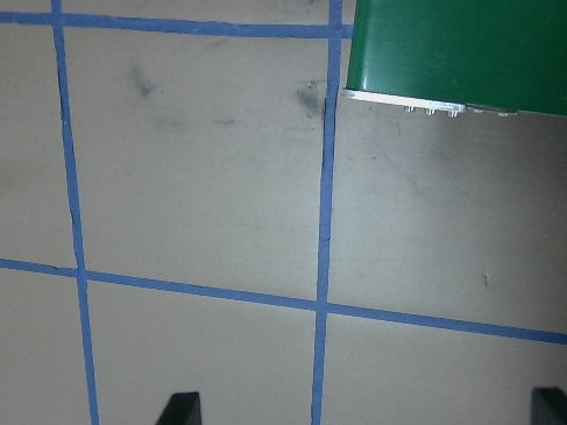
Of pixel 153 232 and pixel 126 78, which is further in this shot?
pixel 153 232

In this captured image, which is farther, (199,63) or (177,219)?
(177,219)

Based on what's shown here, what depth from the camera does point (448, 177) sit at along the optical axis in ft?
1.39

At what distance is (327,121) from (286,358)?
8.96 inches

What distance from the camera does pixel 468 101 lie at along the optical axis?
0.34 m

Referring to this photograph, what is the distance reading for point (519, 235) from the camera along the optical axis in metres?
0.42

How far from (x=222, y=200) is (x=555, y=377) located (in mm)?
327

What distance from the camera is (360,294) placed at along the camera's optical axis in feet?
1.55

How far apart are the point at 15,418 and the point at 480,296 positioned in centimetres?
52.7

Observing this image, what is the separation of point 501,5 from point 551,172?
0.15 metres

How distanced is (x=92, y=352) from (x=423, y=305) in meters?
0.34

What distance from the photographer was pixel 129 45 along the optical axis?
0.46 metres

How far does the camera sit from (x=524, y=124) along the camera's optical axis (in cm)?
39.8

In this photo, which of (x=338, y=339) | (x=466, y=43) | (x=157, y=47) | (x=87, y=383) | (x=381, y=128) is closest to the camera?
(x=466, y=43)

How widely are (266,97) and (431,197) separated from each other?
15.9cm

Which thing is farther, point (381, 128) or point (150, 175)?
point (150, 175)

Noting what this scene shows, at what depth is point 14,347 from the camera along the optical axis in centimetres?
59.8

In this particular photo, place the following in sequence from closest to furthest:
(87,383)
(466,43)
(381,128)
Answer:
(466,43), (381,128), (87,383)

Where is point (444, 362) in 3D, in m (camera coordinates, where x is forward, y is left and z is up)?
(0.472, -0.143, -0.134)

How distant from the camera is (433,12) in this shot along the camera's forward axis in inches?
12.87

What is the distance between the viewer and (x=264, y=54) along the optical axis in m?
0.43

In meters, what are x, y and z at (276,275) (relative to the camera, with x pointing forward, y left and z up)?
(0.491, 0.006, -0.057)

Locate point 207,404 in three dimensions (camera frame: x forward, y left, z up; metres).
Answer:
(0.554, 0.076, -0.194)
